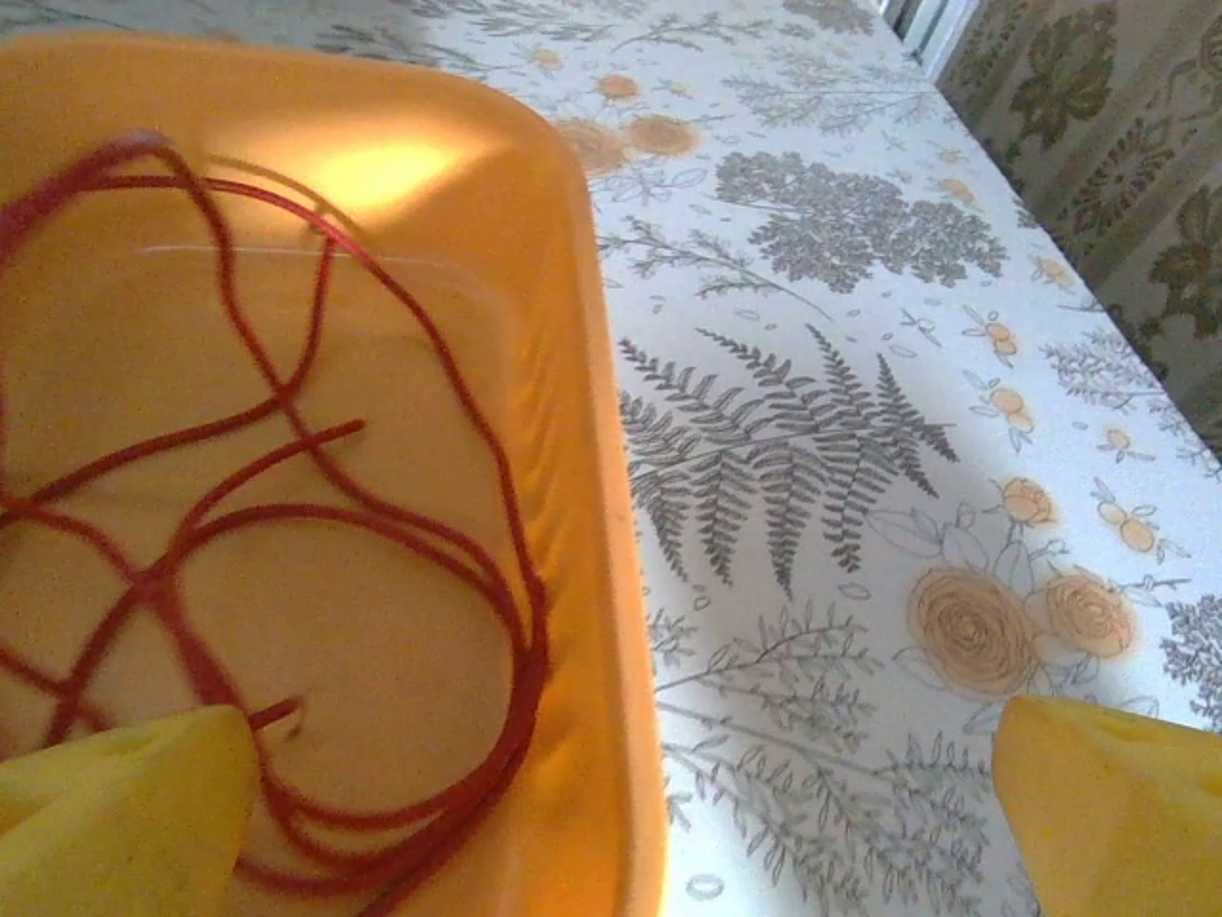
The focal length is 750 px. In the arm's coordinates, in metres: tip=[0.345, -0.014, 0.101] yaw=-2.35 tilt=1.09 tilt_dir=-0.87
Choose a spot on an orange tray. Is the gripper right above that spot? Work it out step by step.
Orange tray: at (575, 440)
Spot straight below the gripper: (594, 794)
Offset right in the image ≈ -0.004 m
Offset up in the image ≈ 0.071 m
Image right, in the arm's axes = (cos(yaw), sin(yaw)) = (cos(-2.35), sin(-2.35)) = (-0.703, -0.711)
Image up, in the arm's axes = (-sin(yaw), cos(yaw)) = (0.711, -0.703)
Move = offset right × image right + offset up × image up = -0.004 × (-0.703, -0.711) + 0.071 × (0.711, -0.703) = (0.053, -0.047) m
Target = tip + move = (0.345, -0.014) + (0.053, -0.047) = (0.398, -0.061) m
Distance to move = √(0.053² + (-0.047)²) = 0.071 m
Lined up (within 0.02 m)? 0.071 ≥ 0.02, so no
